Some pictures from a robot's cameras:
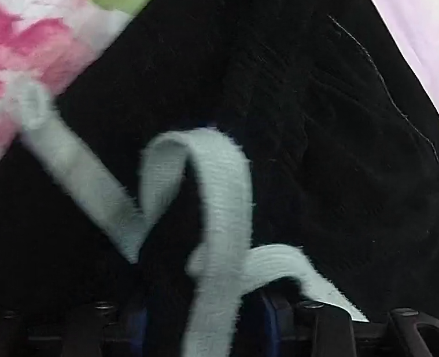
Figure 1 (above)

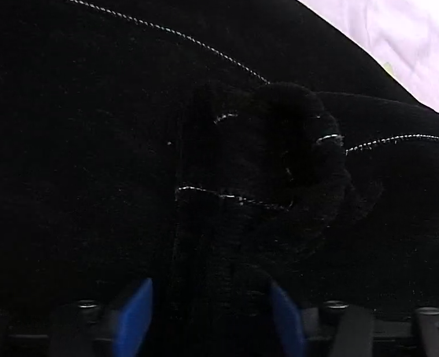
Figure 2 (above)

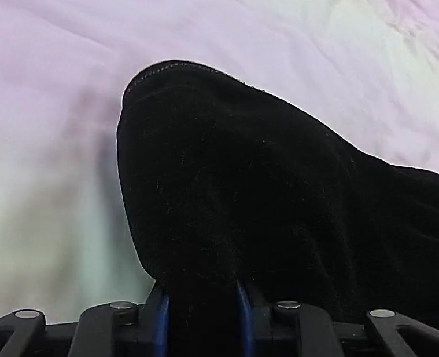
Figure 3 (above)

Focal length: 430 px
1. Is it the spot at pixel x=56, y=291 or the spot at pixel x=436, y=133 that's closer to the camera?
spot at pixel x=56, y=291
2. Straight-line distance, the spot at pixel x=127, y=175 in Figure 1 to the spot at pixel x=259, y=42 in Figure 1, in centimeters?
7.7
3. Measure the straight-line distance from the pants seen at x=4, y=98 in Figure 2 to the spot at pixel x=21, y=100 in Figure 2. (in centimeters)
0.6
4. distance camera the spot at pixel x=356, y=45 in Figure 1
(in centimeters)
21.9
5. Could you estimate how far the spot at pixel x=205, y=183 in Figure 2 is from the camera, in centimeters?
15.3
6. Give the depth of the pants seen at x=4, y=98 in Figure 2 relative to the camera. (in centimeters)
13.5
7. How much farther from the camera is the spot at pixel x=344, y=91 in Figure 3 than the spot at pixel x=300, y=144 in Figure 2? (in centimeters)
28.6
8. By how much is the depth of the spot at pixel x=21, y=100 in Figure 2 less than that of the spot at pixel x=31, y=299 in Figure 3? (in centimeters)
5.6
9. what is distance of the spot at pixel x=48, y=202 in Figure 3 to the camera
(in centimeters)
22.7
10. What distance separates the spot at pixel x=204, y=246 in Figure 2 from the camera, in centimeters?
14.6
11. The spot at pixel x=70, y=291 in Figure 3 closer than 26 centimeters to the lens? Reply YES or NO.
YES
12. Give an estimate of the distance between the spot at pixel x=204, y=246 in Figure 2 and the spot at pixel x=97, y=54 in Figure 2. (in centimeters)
8.3
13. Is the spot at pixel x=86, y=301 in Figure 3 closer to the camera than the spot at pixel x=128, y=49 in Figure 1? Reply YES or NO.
NO
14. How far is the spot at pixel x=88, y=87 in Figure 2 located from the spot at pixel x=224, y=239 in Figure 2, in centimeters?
7.4
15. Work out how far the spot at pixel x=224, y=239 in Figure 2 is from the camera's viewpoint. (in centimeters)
14.8
